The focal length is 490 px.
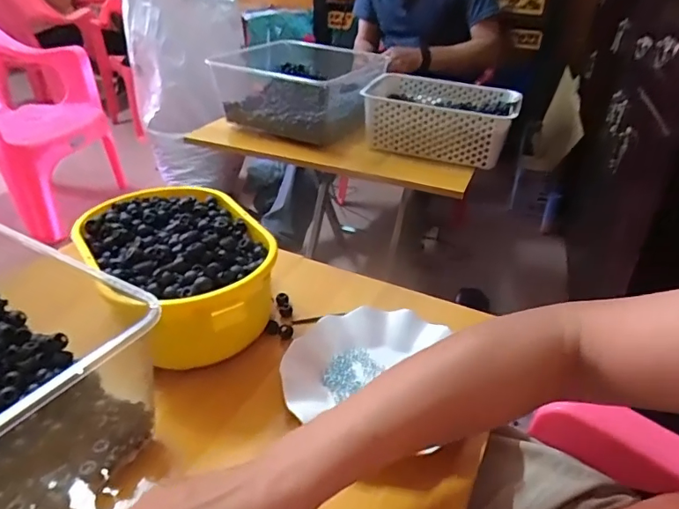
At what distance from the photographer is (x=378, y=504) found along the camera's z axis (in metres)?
0.386

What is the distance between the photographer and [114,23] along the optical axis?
218.5 centimetres

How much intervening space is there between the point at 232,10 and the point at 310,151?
896 mm

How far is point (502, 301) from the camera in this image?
172.6 centimetres

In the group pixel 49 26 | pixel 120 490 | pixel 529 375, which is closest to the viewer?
pixel 529 375

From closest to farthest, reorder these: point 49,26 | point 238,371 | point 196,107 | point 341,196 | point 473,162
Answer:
point 238,371 < point 473,162 < point 196,107 < point 341,196 < point 49,26

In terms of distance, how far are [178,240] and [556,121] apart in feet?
5.257

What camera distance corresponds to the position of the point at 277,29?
184.4 centimetres

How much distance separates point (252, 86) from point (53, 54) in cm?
112.2

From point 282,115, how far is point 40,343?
72.4 cm

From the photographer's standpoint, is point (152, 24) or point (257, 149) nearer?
point (257, 149)

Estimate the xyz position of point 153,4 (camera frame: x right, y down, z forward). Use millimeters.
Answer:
(-560, -758, 1547)

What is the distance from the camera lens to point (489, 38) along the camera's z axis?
159.8cm

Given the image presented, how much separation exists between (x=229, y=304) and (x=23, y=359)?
0.187 metres

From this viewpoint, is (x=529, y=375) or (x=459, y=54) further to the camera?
(x=459, y=54)

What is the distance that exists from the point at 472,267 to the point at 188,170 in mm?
1071

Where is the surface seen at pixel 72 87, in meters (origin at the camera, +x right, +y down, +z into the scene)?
(-0.955, -0.601, 1.857)

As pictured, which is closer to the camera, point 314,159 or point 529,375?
point 529,375

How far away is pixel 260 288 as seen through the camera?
0.461 meters

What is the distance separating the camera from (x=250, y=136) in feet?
3.474

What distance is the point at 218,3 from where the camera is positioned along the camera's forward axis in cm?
161.5

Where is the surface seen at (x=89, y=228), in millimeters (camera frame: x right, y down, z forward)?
(-259, -27, 536)

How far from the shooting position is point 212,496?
29.8 cm
